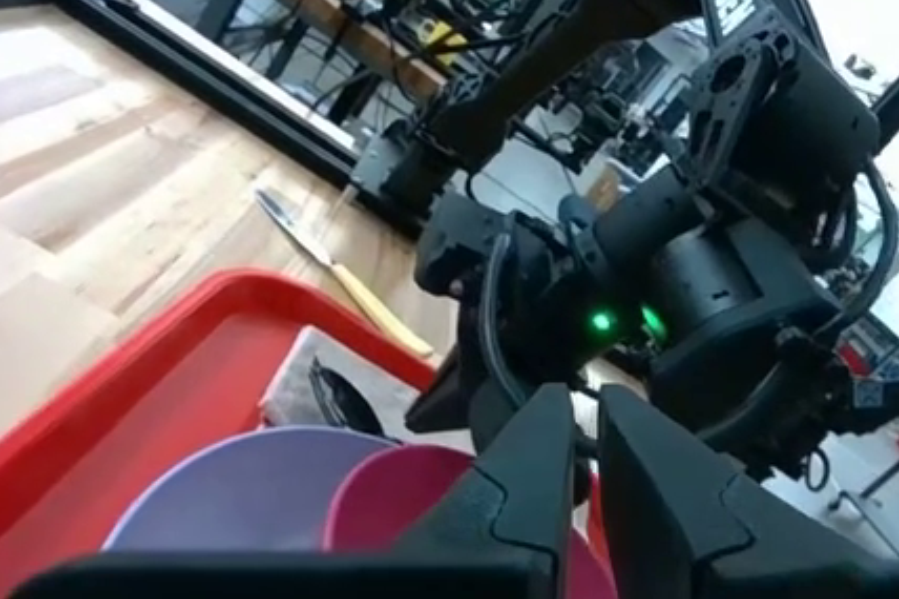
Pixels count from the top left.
Query: How does the arm need to move the fingertips, in the gripper frame, to reach the tray seen at 24,513 (centimetres)? Use a full sentence.
Result: Getting the fingertips onto the tray seen at 24,513 requires moving 20.1 cm to the left, 10.7 cm down and 11.5 cm forward.
